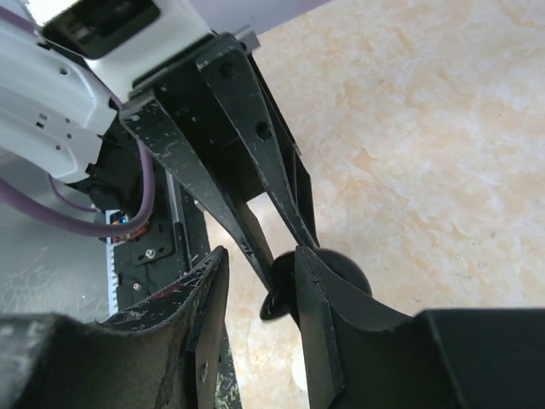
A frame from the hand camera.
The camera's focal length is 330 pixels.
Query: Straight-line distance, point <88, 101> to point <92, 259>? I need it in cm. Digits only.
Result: 32.6
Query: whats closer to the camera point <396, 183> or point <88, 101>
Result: point <88, 101>
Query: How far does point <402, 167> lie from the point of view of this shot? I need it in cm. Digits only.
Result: 43.6
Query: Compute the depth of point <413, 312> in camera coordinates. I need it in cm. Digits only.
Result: 36.9
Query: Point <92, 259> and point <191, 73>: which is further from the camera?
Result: point <92, 259>
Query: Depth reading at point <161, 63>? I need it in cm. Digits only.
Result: 15.6
